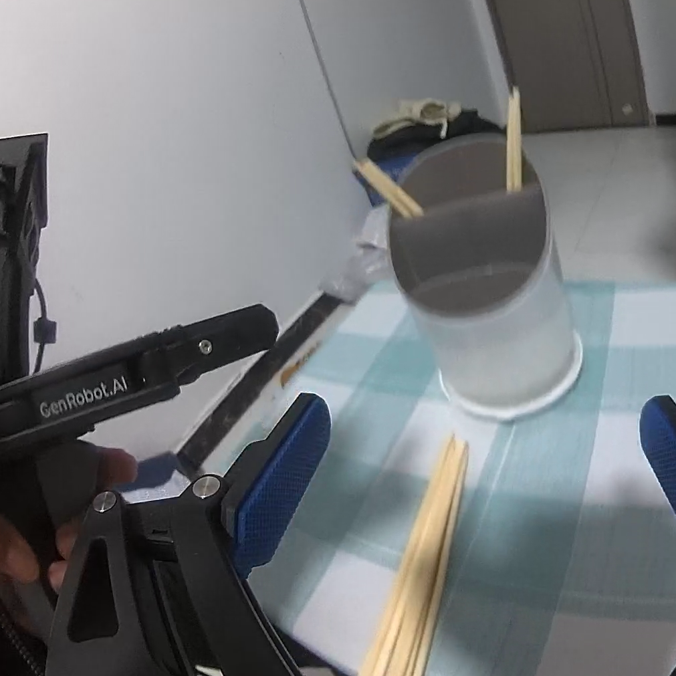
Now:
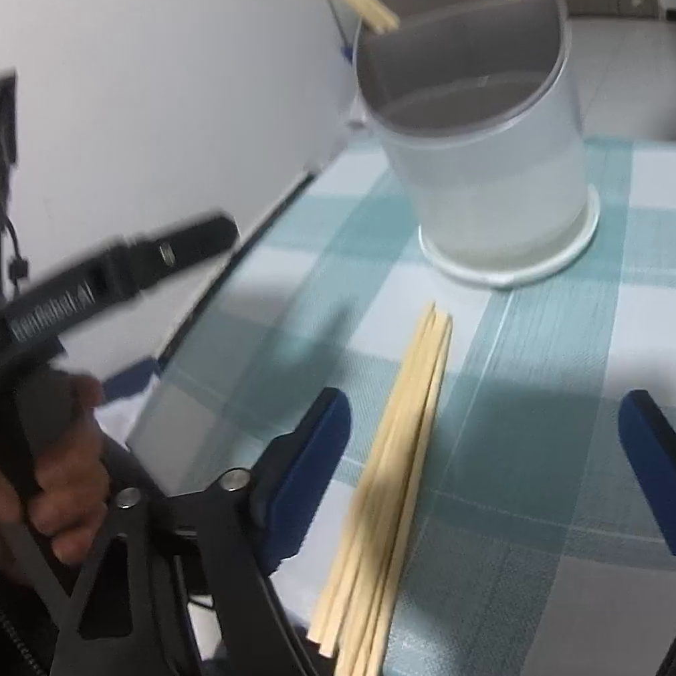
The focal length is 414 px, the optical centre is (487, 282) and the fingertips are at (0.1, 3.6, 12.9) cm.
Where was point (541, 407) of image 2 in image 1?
[538, 511]
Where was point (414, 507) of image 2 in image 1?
[443, 586]
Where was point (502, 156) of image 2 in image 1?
[504, 328]
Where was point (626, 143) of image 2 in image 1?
[609, 286]
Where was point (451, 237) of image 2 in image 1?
[467, 384]
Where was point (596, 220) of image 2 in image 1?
[580, 361]
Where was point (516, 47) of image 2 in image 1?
[513, 239]
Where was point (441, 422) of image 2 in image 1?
[462, 524]
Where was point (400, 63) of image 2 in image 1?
[424, 250]
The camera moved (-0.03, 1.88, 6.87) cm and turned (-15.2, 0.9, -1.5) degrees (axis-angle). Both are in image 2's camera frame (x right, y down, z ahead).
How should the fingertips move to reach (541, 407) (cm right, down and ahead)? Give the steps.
Match in image 1: (538, 511)
Lens distortion: too large to triangulate
Depth by eye ≈ 18.4 cm
Right of the camera ≈ 2.5 cm
Down from the camera ≈ 5.8 cm
Offset = (right, down, depth) − fingertips = (2.5, 5.8, 18.4) − (0.1, 3.6, 12.9) = (2.4, 2.2, 5.5) cm
Is that point where the fingertips would close? no
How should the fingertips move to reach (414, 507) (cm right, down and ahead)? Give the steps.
Match in image 1: (443, 586)
Lens distortion: too large to triangulate
Depth by eye ≈ 16.1 cm
Right of the camera ≈ -3.2 cm
Down from the camera ≈ 9.9 cm
Offset = (right, down, depth) − fingertips = (-3.2, 9.9, 16.1) − (0.1, 3.6, 12.9) = (-3.3, 6.3, 3.2) cm
Is that point where the fingertips would close? no
